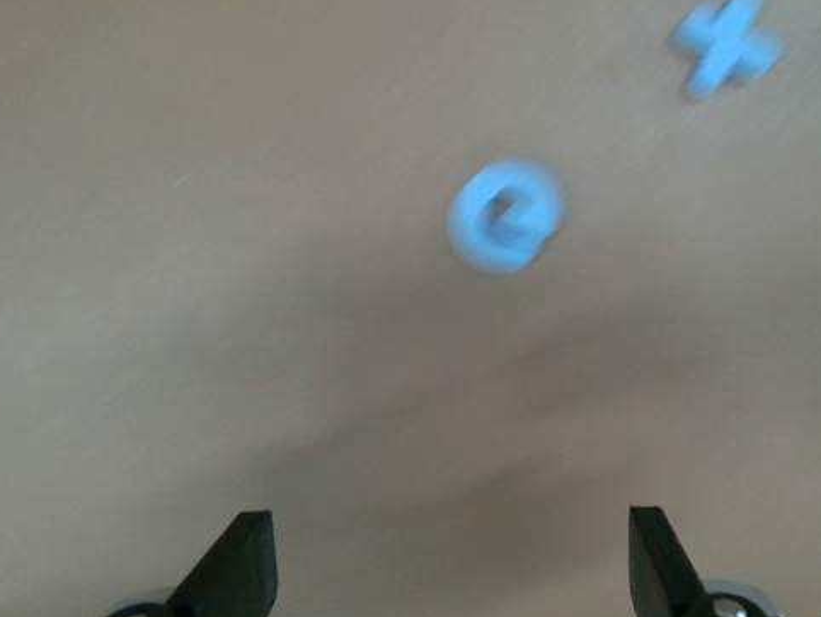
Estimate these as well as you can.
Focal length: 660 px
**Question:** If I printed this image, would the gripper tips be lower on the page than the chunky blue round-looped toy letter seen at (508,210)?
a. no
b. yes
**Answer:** b

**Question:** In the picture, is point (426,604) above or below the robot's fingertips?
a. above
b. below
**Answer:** b

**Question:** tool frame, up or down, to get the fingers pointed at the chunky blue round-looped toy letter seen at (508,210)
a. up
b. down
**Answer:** a

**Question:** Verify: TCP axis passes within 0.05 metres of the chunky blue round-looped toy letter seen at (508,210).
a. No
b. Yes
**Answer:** a

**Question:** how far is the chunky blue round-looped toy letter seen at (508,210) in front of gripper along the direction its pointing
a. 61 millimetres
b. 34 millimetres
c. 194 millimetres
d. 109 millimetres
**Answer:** a

